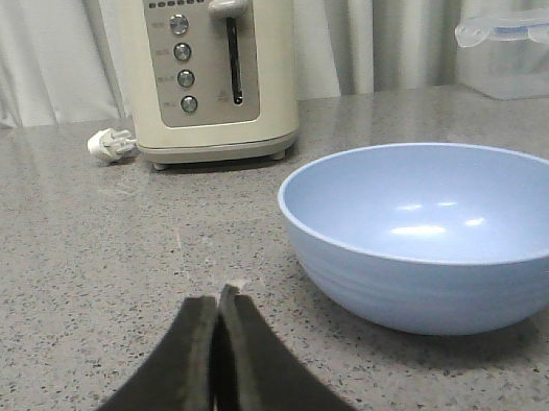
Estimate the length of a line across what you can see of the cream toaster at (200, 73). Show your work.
Actual size ≈ 13.8 cm
Edges: (128, 77), (294, 70)
Size in the image = √((294 - 128)² + (77 - 70)²) = 166 px
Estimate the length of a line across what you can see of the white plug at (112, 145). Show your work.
Actual size ≈ 3.2 cm
Edges: (101, 131), (121, 157)
Size in the image = √((121 - 101)² + (157 - 131)²) = 33 px
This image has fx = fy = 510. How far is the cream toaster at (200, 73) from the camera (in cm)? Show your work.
Distance from the camera = focal length × actual size / size in the image = 510 × 13.8 / 166 = 42.4 cm
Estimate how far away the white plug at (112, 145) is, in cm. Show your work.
Distance from the camera = focal length × actual size / size in the image = 510 × 3.2 / 33 = 49.5 cm
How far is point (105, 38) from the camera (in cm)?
65.2
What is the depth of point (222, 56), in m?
0.403
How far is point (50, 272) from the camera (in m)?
0.320
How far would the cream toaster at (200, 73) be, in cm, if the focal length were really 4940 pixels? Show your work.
Distance from the camera = focal length × actual size / size in the image = 4940 × 13.8 / 166 = 410.7 cm
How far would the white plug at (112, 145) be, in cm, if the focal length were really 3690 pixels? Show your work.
Distance from the camera = focal length × actual size / size in the image = 3690 × 3.2 / 33 = 357.8 cm
